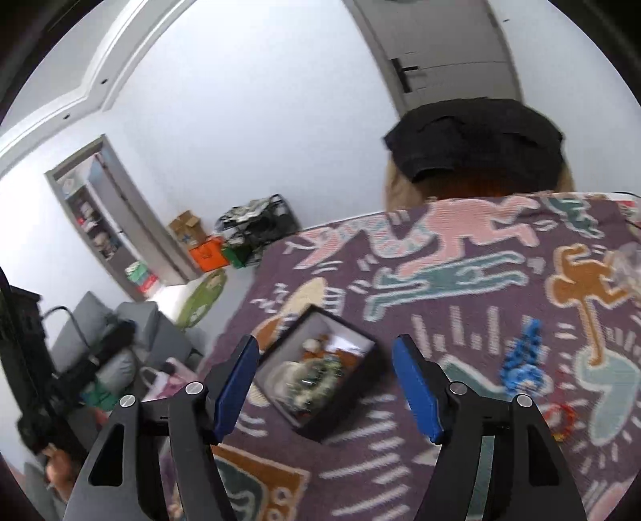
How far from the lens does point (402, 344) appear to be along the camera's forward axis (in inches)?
4.19

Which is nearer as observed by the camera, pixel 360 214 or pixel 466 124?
pixel 466 124

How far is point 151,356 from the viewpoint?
1.148m

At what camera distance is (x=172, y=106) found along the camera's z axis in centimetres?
140.0

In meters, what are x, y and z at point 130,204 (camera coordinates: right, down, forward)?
(-2.109, -0.772, 1.988)

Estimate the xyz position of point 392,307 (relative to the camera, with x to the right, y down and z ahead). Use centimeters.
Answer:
(8.8, 4.1, 31.3)

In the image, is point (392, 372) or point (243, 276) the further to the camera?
point (243, 276)

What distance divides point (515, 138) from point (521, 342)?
0.480 meters

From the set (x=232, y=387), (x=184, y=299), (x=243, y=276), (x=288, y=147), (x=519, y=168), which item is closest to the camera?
(x=232, y=387)

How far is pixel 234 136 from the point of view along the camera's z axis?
1.573 metres

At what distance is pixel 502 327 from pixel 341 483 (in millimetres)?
234

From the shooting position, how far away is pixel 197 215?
2234 mm

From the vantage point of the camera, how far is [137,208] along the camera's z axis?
202.0 cm

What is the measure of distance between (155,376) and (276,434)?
1358mm

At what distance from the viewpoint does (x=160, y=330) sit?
1253mm

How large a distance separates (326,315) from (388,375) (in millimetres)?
99

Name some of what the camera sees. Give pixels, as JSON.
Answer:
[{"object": "blue bead strand", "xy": [523, 361]}]

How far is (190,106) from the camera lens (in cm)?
140.1
